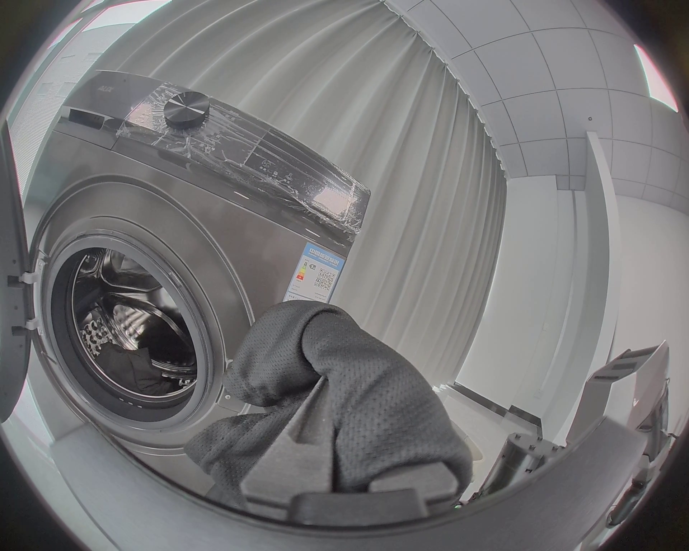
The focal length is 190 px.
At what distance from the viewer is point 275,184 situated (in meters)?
0.207

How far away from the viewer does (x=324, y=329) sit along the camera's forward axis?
8.3 centimetres

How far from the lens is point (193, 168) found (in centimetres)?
16.1

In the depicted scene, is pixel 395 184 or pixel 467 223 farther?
pixel 467 223

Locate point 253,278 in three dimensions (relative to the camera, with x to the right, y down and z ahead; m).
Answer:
(-0.115, 0.004, 0.223)

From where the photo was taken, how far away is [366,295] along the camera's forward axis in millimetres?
879

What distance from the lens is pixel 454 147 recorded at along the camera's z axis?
1.069 meters

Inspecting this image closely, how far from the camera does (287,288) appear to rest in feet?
0.808

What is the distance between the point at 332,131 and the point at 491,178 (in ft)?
6.147

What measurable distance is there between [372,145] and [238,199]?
33.40 inches

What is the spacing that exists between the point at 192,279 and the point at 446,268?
1.354 m

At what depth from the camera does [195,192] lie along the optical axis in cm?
17.1

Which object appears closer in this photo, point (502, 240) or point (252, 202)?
point (252, 202)

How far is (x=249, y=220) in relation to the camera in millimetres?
208

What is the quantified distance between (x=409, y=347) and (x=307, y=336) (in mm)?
1238

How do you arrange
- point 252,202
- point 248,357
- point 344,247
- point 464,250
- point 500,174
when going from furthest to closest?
point 500,174 → point 464,250 → point 344,247 → point 252,202 → point 248,357

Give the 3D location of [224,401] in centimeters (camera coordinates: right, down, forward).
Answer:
(-18.6, 19.6, 22.5)

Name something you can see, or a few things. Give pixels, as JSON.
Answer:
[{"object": "garment", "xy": [359, 387]}]
